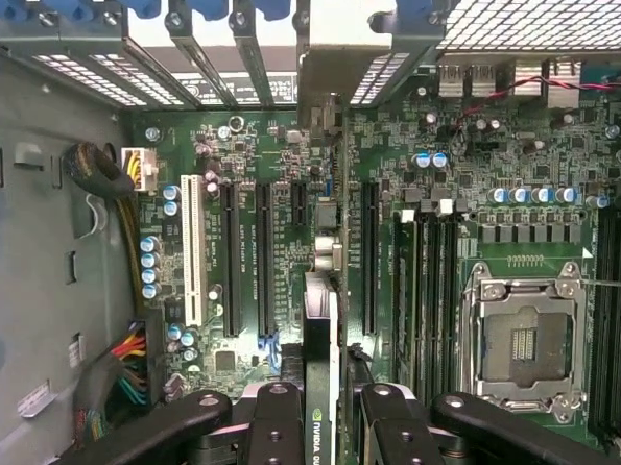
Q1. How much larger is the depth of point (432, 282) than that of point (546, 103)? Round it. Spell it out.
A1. three centimetres

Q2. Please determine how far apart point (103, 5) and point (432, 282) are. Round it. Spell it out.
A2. twenty-one centimetres

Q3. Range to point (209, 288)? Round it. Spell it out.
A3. twenty-four centimetres

